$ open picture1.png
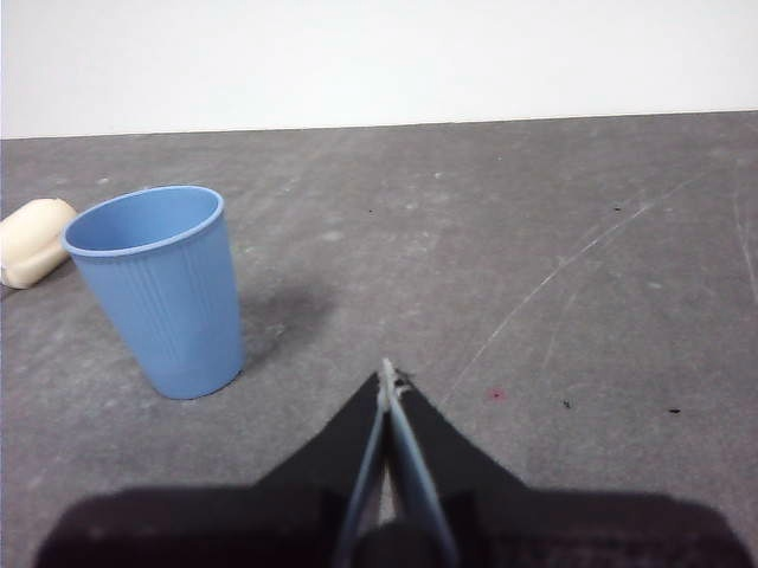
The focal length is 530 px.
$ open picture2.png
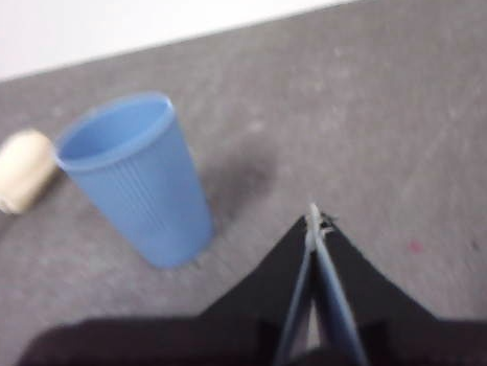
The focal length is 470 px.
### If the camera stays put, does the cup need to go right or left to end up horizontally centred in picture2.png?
right

